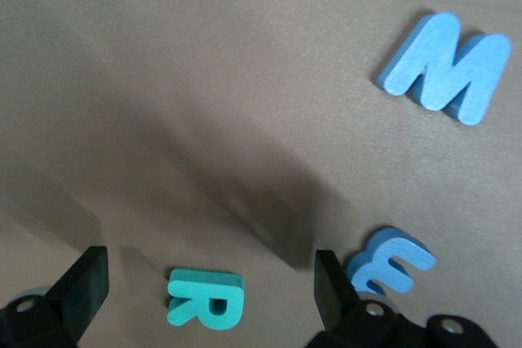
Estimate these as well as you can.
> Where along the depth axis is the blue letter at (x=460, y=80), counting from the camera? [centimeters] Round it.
12
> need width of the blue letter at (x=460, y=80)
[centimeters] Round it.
4
